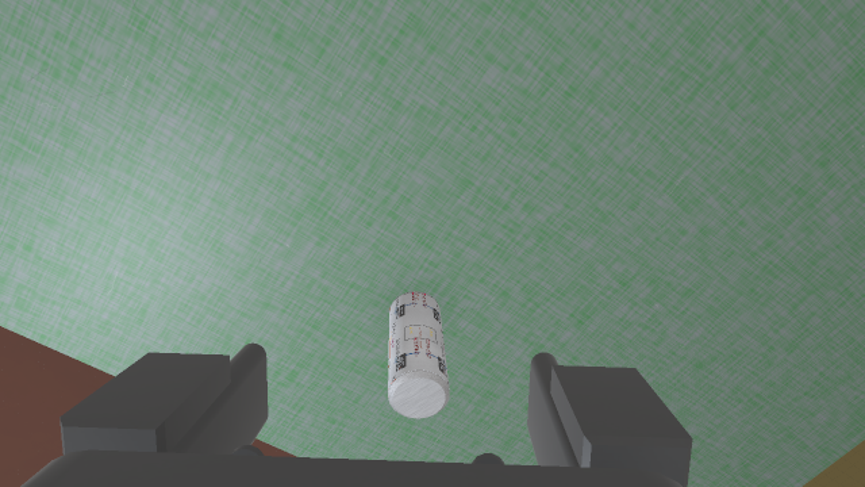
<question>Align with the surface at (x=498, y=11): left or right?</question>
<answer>right</answer>
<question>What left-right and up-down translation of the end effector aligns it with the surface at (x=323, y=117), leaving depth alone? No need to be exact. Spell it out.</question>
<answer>left by ten centimetres, up by seven centimetres</answer>
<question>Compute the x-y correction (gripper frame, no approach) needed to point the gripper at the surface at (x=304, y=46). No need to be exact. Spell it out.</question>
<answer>left by eleven centimetres, up by thirteen centimetres</answer>
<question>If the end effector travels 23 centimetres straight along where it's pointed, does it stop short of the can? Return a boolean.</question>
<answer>true</answer>
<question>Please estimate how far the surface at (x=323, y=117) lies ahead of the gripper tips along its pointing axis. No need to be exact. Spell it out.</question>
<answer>forty centimetres</answer>
